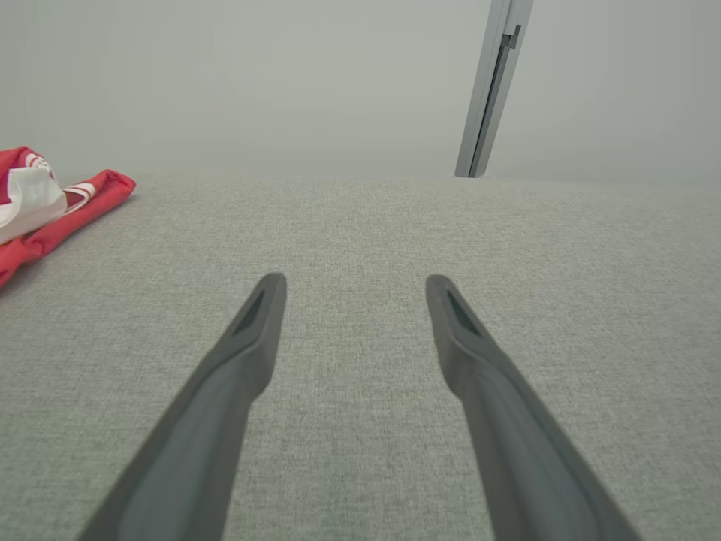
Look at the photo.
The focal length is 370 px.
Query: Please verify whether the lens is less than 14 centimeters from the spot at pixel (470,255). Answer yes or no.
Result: No.
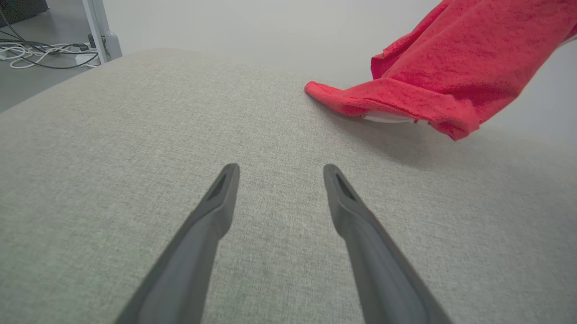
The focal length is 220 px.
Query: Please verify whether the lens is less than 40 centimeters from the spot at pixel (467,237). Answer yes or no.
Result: Yes.
